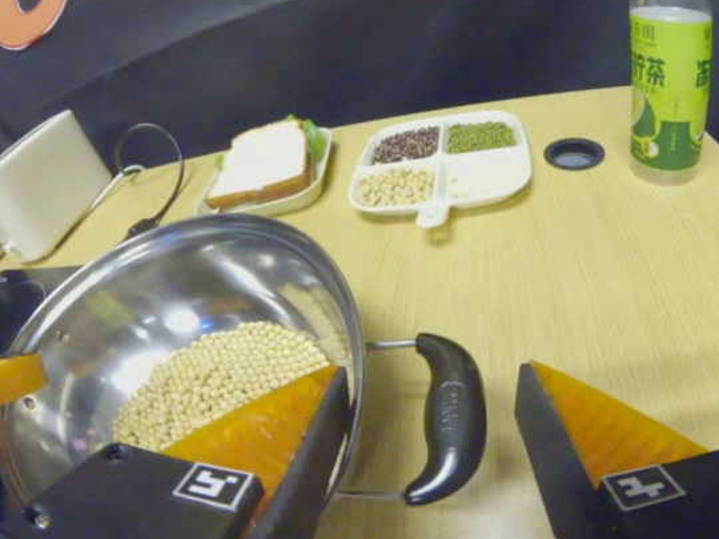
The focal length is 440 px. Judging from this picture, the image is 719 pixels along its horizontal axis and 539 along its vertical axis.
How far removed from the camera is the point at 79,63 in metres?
0.606

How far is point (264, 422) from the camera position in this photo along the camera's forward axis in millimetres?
118

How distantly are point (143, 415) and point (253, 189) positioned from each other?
10.11 inches

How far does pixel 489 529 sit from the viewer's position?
0.512ft

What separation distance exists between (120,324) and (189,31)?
56.4 centimetres

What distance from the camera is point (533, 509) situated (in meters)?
0.156

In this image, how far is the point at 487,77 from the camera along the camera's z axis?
550mm

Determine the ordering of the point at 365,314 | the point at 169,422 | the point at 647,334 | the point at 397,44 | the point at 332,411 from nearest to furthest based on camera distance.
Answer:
the point at 332,411, the point at 647,334, the point at 169,422, the point at 365,314, the point at 397,44

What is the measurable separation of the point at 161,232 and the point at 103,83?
0.625m

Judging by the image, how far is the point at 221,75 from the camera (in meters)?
0.616

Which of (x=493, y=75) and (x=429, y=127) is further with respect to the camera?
(x=493, y=75)

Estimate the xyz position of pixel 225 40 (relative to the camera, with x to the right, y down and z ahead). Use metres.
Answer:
(-0.231, -0.396, 0.569)

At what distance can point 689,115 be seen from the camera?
216 millimetres

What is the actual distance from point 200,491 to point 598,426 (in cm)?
9.9

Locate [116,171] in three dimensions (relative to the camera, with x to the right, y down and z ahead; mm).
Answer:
(-497, -197, 743)

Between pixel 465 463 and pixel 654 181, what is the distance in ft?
0.950

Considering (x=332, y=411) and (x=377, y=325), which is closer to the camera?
(x=332, y=411)

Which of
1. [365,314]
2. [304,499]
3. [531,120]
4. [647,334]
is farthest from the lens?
[531,120]

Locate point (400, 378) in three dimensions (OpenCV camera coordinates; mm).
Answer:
(21, 71, 238)

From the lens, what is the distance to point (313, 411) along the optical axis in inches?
4.93

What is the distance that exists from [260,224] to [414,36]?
0.459 metres

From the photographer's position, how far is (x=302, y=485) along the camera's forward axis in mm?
93

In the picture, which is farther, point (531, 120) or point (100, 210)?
point (100, 210)
